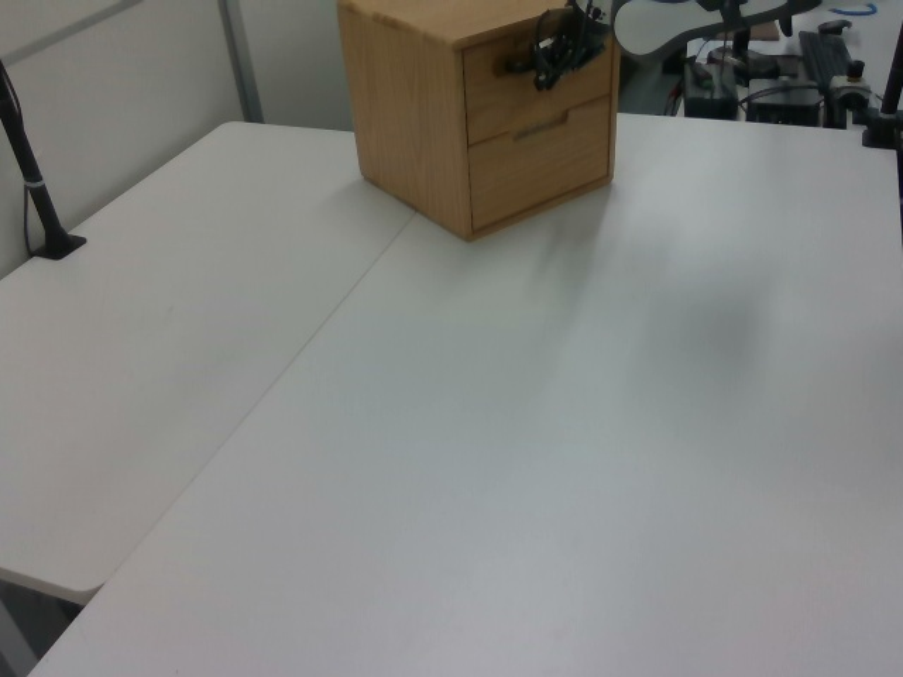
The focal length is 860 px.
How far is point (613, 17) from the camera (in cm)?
107.8
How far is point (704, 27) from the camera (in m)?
1.01
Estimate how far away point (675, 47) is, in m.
1.05
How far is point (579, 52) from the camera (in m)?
1.28
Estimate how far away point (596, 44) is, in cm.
123.6
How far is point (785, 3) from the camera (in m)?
0.95
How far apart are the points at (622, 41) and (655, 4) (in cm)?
6.2
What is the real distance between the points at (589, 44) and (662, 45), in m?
0.20
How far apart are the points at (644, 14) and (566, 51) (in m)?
0.24
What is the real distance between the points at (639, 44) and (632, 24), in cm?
2.5
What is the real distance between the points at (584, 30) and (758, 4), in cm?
29.7
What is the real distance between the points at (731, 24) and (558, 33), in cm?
31.2
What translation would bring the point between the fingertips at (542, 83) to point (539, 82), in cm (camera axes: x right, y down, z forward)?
-0.7, 0.4, -2.2
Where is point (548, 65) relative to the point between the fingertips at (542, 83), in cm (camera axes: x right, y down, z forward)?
0.3, -1.3, -5.2
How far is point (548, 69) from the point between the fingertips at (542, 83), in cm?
5.4
